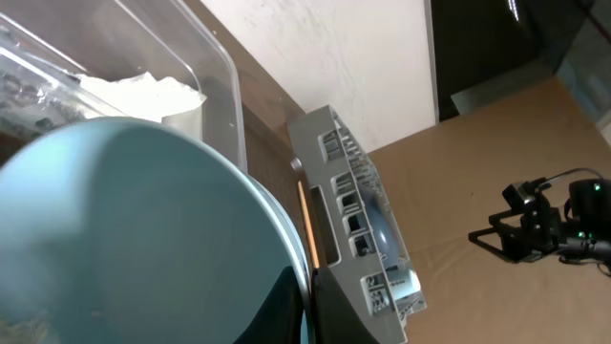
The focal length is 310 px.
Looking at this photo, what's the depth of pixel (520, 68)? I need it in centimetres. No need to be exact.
99
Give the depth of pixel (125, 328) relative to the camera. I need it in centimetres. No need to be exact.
13
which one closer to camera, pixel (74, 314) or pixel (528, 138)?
pixel (74, 314)
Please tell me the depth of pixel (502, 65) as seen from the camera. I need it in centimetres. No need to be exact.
94
